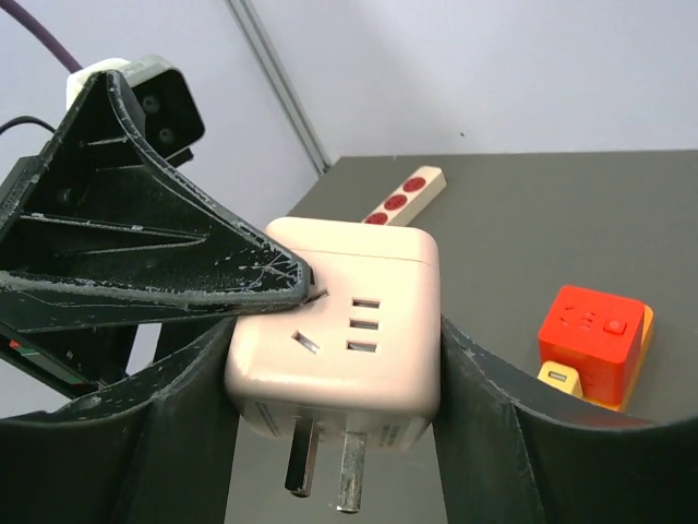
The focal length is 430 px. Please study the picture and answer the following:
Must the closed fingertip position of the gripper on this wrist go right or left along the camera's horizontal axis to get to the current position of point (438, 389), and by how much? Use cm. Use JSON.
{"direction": "right", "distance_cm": 2.7}

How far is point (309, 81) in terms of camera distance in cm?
80.2

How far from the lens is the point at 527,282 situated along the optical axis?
1.570 feet

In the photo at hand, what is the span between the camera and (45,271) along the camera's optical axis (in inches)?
4.51

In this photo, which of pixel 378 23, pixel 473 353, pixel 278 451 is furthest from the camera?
pixel 378 23

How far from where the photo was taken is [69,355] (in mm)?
130

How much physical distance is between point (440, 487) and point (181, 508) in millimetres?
330

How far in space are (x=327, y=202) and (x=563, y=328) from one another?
0.533 m

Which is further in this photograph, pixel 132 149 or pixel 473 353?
pixel 132 149

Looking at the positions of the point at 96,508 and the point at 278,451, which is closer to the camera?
the point at 96,508

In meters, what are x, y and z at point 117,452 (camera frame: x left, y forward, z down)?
(0.034, 0.061, 0.027)

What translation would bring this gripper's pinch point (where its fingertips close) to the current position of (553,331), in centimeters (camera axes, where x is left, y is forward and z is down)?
(-15.8, 17.1, 2.9)

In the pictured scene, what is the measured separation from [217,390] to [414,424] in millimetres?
51

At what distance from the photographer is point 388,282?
0.120 m

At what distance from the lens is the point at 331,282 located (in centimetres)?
12.0

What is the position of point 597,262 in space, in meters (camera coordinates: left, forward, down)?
(-0.270, 0.460, -0.003)

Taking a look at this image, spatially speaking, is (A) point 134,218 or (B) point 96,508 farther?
(A) point 134,218

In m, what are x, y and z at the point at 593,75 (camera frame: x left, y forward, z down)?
(-0.307, 0.530, -0.238)

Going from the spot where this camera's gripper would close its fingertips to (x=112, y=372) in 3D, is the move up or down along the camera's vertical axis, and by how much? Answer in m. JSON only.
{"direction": "down", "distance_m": 0.018}

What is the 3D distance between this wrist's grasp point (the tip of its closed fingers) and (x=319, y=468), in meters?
0.324

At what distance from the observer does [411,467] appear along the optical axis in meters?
0.383

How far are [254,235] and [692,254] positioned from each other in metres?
0.476

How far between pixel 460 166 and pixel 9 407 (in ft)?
2.495

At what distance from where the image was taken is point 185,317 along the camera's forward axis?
110 mm

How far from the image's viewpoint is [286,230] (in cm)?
13.0

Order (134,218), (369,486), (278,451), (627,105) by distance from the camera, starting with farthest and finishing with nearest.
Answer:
(627,105)
(278,451)
(369,486)
(134,218)

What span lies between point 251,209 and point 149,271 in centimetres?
74.4
